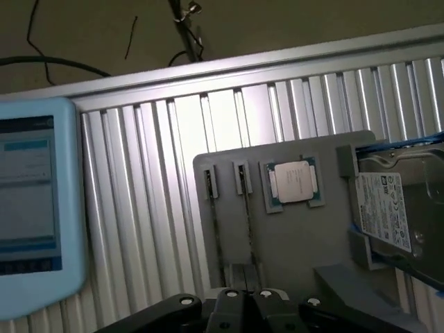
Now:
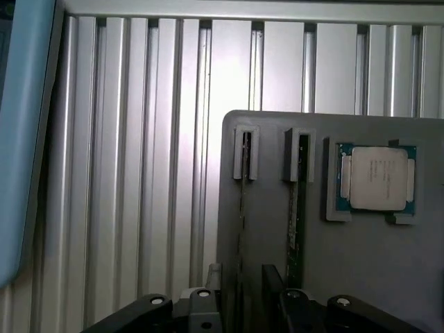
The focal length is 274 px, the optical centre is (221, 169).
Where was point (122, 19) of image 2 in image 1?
[116, 109]
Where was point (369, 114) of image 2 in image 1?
[285, 139]
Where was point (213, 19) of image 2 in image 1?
[174, 98]
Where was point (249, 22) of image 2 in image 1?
[197, 95]
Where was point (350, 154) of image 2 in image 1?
[274, 169]
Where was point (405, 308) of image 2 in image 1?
[330, 258]
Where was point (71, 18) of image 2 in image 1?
[84, 114]
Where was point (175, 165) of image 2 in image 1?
[168, 196]
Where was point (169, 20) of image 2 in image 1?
[146, 103]
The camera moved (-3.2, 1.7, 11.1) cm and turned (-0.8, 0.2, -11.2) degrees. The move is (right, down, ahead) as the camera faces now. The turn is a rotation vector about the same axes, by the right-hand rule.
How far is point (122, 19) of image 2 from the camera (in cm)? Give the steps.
Match in image 1: (116, 109)
Lens distortion: small
Corrected for the turn = (116, 109) rotated by (0.8, -0.2, 11.2) degrees = (129, 85)
Shift in y = 85 − 19 = 66 px
Pixels from centre = 85 − 169 = -84 px
Depth = (focal length × move down − pixels from centre × move ahead) ÷ shift = (274 × 1.7 − (-84) × 11.1) ÷ 66 = (465.8 − (-932.4)) ÷ 66 = 1398.2 ÷ 66 = 21.2 cm
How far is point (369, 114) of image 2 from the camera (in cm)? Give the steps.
Match in image 1: (285, 139)
Lens distortion: small
Corrected for the turn = (285, 139) rotated by (0.8, -0.2, 11.2) degrees = (289, 148)
Shift in x = 289 − 369 = -80 px
Pixels from centre = 289 − 221 = 68 px
Depth = (focal length × move right − pixels from centre × move ahead) ÷ shift = (274 × (-3.2) − 68 × 11.1) ÷ (-80) = (-876.8 − 754.8) ÷ (-80) = -1631.6 ÷ (-80) = 20.4 cm
